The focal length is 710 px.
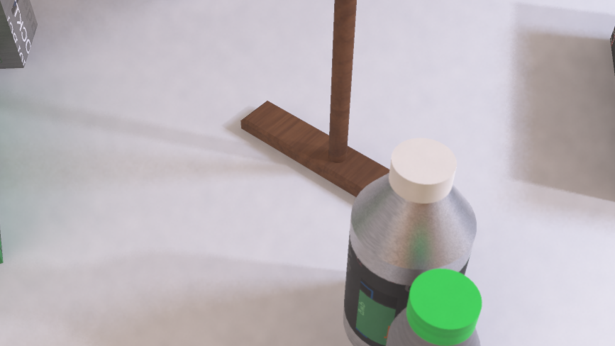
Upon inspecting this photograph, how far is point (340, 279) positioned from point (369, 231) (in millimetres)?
111

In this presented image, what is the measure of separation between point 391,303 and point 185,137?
0.780ft

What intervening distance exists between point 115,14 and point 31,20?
0.237ft

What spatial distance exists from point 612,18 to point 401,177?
42.3cm

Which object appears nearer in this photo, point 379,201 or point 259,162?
point 379,201

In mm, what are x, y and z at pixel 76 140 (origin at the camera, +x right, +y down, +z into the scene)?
(-172, -24, 533)

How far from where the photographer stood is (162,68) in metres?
0.592

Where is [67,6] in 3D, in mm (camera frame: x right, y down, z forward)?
(-220, -153, 654)

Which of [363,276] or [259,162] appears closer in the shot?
[363,276]

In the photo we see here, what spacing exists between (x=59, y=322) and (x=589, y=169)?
1.224ft

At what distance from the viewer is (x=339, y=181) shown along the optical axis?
49.6cm

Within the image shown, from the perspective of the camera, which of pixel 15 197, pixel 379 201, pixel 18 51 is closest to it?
pixel 379 201

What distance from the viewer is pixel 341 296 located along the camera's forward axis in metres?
0.440

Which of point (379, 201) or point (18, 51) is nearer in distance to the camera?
point (379, 201)

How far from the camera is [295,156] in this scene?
513mm

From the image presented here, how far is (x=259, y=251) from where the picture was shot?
46.3cm

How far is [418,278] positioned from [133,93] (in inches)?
13.49

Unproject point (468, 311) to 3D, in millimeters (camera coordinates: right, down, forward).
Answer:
(66, 57, 294)

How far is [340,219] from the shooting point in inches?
18.97

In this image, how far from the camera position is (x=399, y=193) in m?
0.331

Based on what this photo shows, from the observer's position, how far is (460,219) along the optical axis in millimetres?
342

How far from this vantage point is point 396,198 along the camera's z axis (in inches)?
13.21

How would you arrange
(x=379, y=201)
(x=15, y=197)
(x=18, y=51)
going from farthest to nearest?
(x=18, y=51)
(x=15, y=197)
(x=379, y=201)
